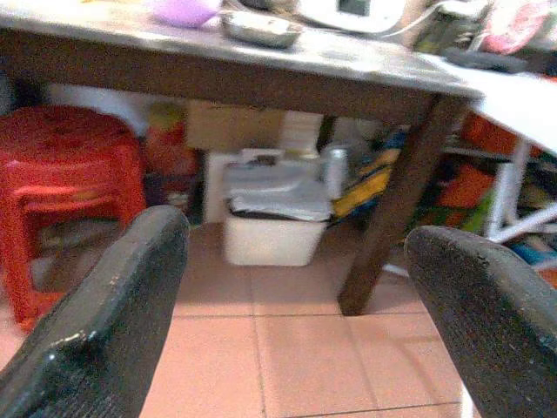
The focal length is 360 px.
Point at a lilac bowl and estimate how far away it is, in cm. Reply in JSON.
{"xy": [186, 13], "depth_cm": 58.5}
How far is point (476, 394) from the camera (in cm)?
7.5
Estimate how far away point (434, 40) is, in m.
1.122
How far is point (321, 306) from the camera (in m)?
1.101
